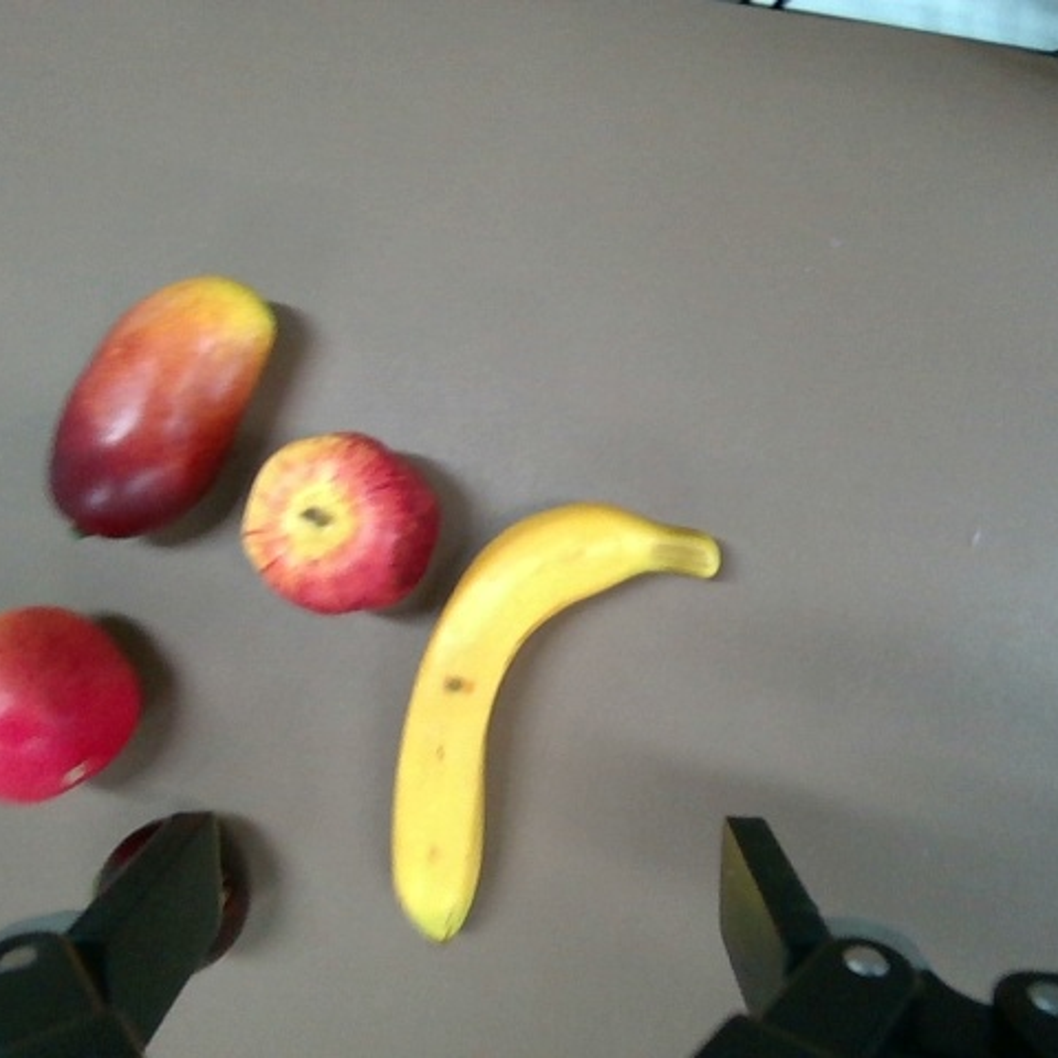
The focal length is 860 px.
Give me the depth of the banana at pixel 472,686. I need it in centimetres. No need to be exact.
32 cm
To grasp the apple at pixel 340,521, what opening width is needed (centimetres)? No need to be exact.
7 cm
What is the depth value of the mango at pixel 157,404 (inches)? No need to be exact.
13 in
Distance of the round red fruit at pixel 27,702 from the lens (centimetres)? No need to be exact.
33 cm
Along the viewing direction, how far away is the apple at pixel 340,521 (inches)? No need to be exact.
12 in
